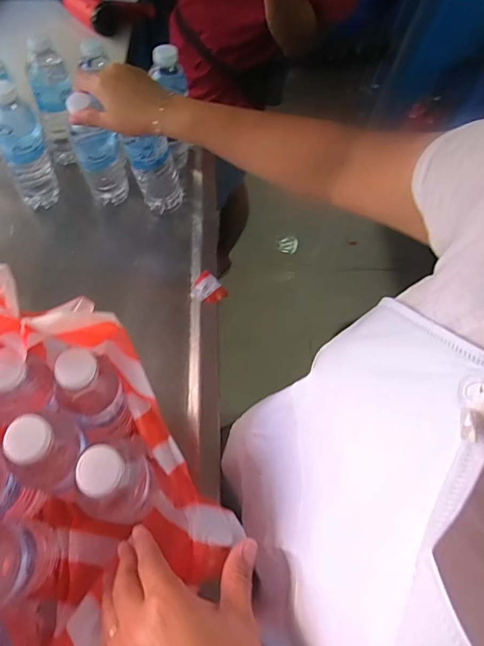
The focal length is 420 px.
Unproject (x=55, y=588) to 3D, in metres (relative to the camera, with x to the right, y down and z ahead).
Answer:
(-0.190, 0.256, 0.437)

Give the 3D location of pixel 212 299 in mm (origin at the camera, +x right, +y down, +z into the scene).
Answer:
(-45, -40, 586)

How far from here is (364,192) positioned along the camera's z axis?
1.395ft

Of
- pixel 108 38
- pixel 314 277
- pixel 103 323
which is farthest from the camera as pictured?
pixel 314 277

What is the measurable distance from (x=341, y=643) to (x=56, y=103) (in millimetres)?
671

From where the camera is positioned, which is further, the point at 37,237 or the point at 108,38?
the point at 108,38

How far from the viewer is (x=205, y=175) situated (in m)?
0.70

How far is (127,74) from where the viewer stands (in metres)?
0.42

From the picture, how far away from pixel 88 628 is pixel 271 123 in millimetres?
466

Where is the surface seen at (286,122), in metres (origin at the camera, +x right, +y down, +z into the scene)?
(0.046, -0.218, 0.427)

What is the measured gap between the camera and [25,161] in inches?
20.59

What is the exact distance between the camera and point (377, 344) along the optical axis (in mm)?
296

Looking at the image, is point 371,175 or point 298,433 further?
point 371,175

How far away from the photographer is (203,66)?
2.601 ft

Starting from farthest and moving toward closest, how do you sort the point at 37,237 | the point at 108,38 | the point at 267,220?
the point at 267,220 → the point at 108,38 → the point at 37,237

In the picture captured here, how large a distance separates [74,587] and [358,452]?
322mm

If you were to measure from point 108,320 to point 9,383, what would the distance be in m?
0.09

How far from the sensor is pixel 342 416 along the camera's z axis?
30.1 cm

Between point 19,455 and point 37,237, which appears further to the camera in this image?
point 37,237

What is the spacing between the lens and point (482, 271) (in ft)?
0.83

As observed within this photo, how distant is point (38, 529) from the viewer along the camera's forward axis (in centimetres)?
44.7

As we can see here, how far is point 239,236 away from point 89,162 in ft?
3.84

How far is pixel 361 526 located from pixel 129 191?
0.56 metres
